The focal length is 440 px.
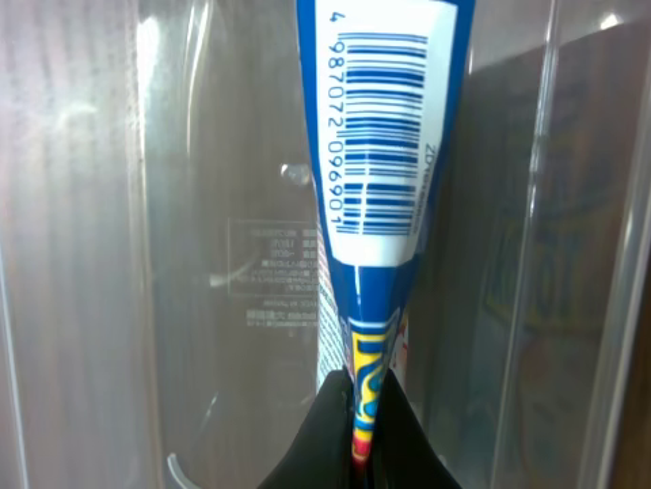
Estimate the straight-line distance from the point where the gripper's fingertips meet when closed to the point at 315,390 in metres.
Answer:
0.09

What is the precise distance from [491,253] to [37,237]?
0.17m

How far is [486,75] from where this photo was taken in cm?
15.9

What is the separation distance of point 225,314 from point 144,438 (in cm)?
6.5

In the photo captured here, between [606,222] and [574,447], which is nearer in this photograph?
[606,222]

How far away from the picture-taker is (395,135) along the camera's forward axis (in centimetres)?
6.1

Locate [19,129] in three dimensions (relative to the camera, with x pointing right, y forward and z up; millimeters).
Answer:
(-108, 164, 41)

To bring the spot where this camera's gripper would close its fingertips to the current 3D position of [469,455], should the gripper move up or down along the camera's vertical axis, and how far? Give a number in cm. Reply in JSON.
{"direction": "down", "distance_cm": 6.0}

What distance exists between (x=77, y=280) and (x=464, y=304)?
15.2 cm

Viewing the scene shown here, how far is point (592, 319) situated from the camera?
0.18 meters

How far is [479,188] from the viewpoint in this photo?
0.548ft

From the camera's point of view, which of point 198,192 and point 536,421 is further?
point 536,421

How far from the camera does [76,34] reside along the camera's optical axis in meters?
0.16

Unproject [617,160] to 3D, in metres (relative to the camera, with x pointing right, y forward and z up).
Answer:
(0.116, 0.165, 0.033)

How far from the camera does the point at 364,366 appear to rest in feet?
0.23

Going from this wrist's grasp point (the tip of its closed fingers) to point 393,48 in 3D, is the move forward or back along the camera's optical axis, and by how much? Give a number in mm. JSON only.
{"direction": "back", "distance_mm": 36}

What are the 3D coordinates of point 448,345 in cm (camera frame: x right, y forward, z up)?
(5.1, 18.0, -4.2)

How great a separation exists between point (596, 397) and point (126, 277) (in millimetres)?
204

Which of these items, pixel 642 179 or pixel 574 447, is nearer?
pixel 642 179

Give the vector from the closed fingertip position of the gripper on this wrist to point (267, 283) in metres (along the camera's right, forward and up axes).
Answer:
(-0.029, 0.080, 0.019)

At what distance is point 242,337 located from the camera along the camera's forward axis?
0.590ft

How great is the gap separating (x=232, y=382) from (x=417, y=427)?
130 mm

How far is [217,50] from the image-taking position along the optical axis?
158mm

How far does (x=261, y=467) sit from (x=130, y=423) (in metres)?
0.06

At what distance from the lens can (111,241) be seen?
0.17 m
